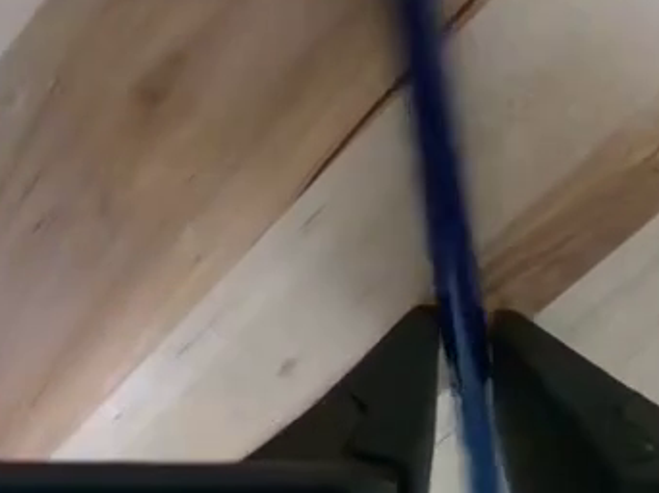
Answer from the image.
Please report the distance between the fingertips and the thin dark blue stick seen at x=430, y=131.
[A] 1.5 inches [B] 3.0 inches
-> [A] 1.5 inches
